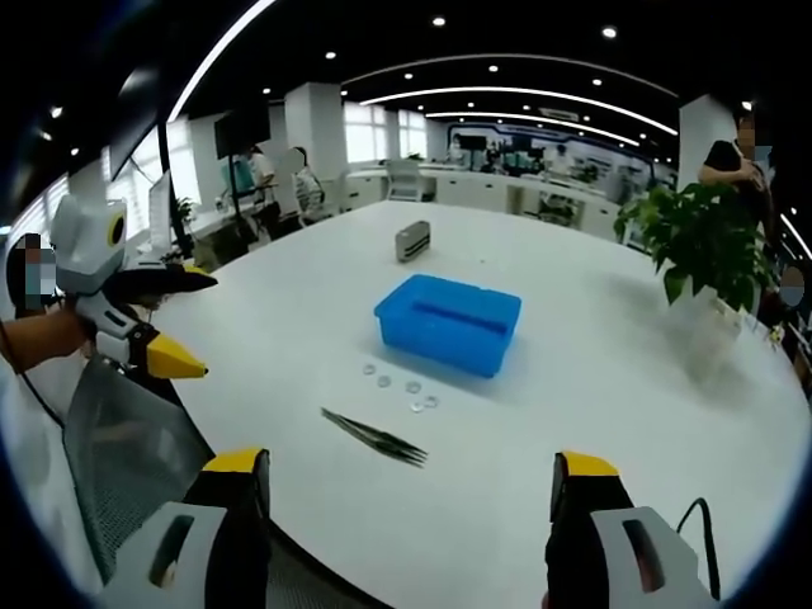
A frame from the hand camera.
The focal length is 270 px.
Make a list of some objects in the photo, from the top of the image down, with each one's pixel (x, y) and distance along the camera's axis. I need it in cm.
black computer monitor: [236, 132], 119.4 cm
black computer monitor: [466, 142], 465.9 cm
black computer monitor: [519, 142], 418.0 cm
white office chair: [405, 183], 281.3 cm
gray stapler: [412, 240], 56.2 cm
blue plastic box: [467, 327], 37.4 cm
metal tweezers: [387, 444], 23.7 cm

